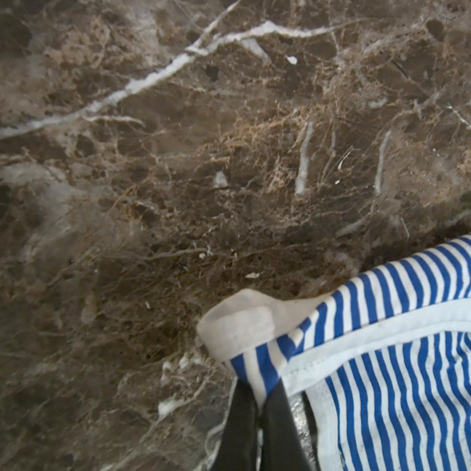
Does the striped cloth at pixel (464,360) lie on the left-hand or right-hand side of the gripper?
right
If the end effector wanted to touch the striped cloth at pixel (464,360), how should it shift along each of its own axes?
right: 12.4 cm, down: 4.7 cm, forward: 4.7 cm
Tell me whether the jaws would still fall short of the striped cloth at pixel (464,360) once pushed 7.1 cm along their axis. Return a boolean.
false
